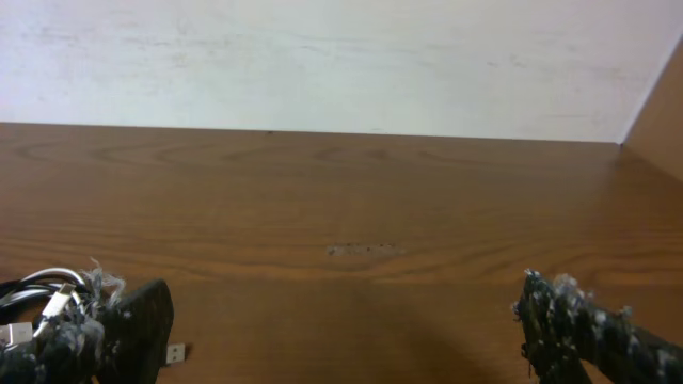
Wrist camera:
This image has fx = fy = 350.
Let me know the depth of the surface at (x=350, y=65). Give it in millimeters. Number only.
552
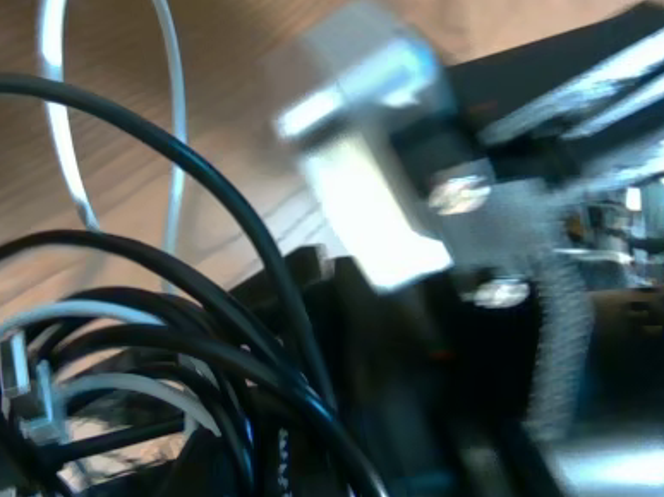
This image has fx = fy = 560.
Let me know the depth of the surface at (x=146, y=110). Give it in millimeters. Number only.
283
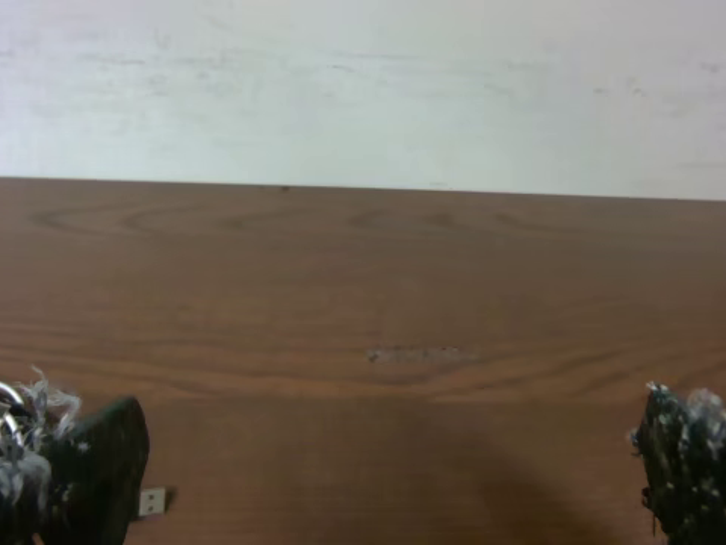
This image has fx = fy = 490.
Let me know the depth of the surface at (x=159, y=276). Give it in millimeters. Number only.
437
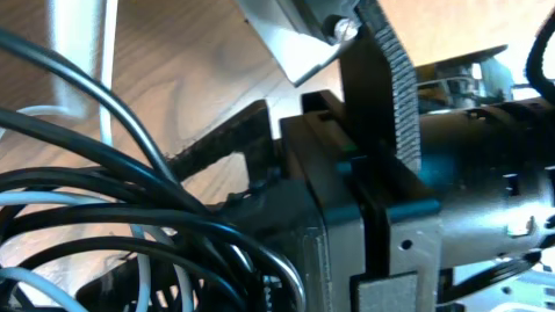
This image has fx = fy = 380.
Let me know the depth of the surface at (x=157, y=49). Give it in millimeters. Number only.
298
